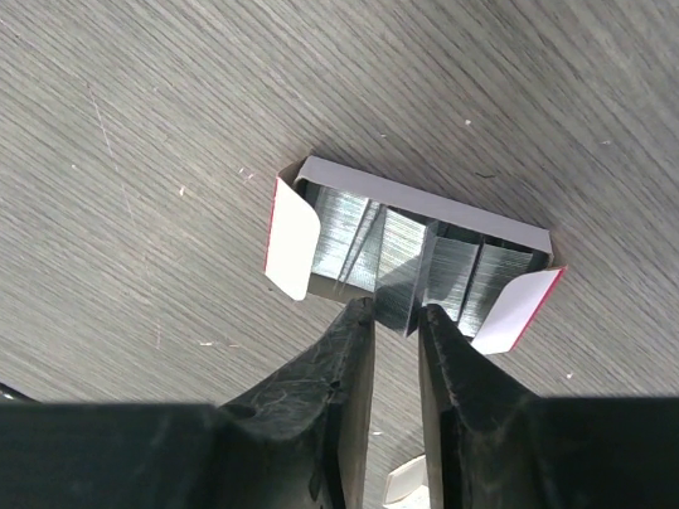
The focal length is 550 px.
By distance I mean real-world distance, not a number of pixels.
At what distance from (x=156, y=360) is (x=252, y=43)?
0.15 meters

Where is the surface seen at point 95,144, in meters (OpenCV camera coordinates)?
(-0.068, -0.031, 0.161)

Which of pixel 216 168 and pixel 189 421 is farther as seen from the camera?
pixel 216 168

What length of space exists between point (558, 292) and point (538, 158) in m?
0.05

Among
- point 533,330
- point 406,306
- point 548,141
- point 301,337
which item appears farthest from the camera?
point 301,337

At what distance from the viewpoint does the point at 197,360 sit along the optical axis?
223 mm

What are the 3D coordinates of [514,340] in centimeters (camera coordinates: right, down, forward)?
(4.8, 2.4, 14.6)

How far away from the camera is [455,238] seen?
0.442ft

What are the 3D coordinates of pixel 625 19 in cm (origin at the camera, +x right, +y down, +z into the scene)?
(5.8, -4.8, 10.3)

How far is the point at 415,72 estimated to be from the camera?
122 millimetres

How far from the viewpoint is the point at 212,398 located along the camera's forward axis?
23.9 cm

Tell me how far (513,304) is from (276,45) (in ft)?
0.28

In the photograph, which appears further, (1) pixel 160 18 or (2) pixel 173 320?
(2) pixel 173 320

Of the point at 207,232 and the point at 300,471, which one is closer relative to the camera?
the point at 300,471

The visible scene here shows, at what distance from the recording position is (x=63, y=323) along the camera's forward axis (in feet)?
0.75

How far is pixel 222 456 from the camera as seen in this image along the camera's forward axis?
0.04 metres

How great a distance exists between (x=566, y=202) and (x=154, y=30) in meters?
0.11

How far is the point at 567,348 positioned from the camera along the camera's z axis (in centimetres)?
16.7

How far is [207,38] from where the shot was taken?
13.1 centimetres

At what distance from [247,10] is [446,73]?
0.152 feet

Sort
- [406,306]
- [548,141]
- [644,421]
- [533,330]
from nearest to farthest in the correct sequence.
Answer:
[644,421]
[548,141]
[406,306]
[533,330]

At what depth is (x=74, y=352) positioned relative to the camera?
24.1cm

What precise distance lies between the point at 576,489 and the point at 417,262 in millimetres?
110
